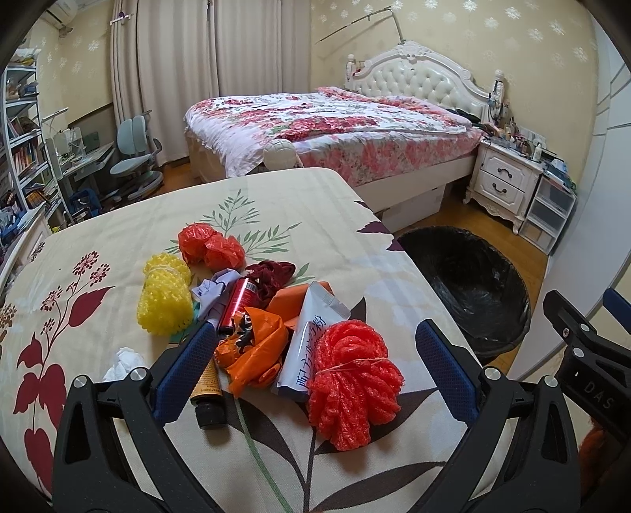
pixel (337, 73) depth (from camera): 102.4 inches
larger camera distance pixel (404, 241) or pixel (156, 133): Pixel (156, 133)
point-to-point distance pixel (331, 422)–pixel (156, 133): 118.6 inches
